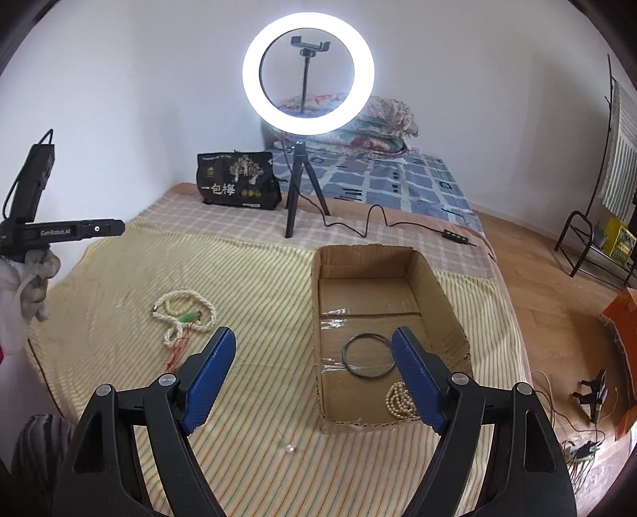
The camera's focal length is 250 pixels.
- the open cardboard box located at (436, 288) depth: 0.31 meters
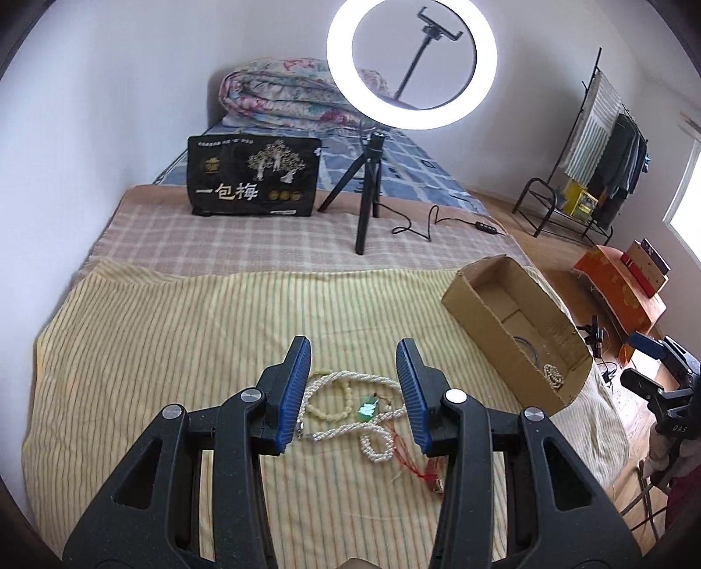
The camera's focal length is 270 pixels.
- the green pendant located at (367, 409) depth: 0.25 meters
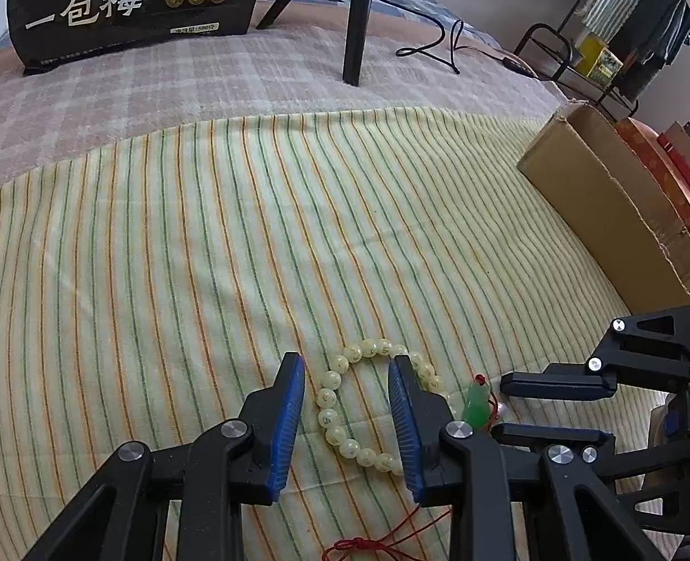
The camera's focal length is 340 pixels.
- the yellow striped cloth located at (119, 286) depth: 0.12 meters
